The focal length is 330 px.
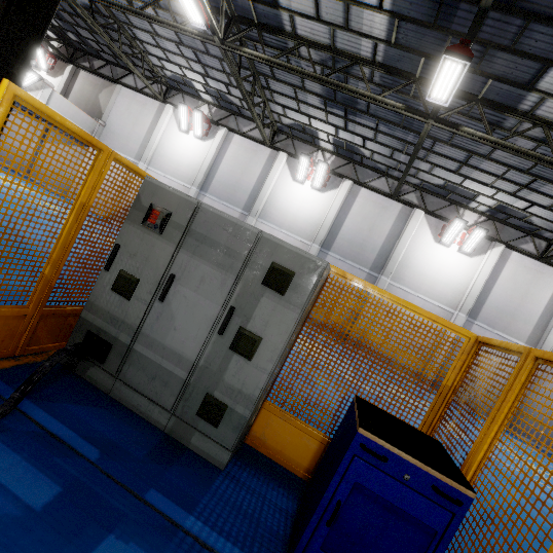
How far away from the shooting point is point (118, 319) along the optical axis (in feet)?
11.0

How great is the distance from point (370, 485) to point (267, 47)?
563 inches

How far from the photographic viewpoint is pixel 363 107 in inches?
520

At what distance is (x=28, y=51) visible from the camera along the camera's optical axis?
12.6 ft

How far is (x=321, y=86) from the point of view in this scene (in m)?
13.3

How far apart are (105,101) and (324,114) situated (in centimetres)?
1542

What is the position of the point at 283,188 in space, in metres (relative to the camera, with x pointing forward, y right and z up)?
(18.78, 0.38, 4.93)

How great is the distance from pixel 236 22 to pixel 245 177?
26.7ft

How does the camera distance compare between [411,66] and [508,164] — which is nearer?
[411,66]

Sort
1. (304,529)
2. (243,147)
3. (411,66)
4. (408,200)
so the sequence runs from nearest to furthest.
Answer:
(304,529)
(411,66)
(408,200)
(243,147)

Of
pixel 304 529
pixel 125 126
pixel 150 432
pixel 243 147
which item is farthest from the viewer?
pixel 125 126

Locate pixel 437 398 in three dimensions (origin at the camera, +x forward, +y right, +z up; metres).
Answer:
(3.36, 1.67, -1.27)

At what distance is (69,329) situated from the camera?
12.4 ft

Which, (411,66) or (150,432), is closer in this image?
(150,432)

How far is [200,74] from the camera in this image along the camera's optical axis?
17190 mm

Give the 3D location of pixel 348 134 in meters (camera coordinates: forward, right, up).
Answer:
(15.76, 3.42, 6.68)

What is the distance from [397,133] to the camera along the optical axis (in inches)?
541

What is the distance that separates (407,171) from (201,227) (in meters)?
12.8

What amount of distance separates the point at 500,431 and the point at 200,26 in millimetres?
12776

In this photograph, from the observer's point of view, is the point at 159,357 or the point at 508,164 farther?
the point at 508,164

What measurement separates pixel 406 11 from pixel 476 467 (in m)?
10.3

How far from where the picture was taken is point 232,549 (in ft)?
7.47

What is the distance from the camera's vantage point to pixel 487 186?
46.2 ft
